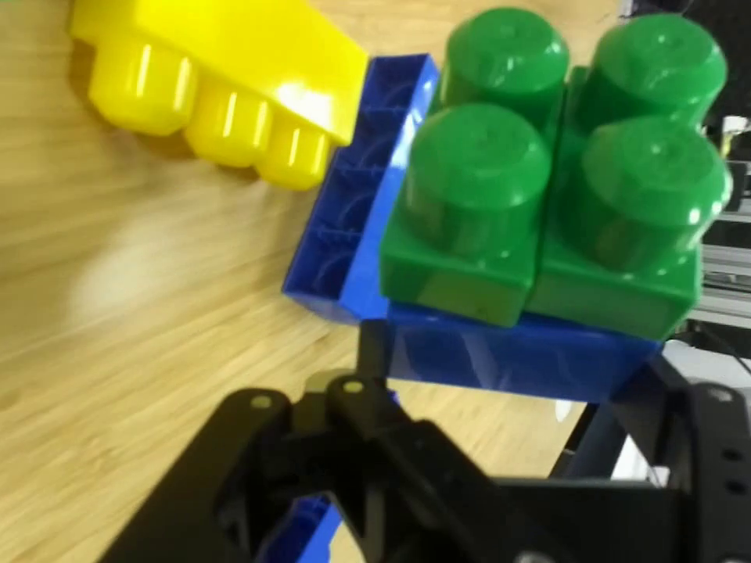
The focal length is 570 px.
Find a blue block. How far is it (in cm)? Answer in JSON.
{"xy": [554, 358], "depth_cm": 13.3}
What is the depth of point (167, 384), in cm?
19.7
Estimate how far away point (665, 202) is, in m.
0.093
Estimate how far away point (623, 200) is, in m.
0.095
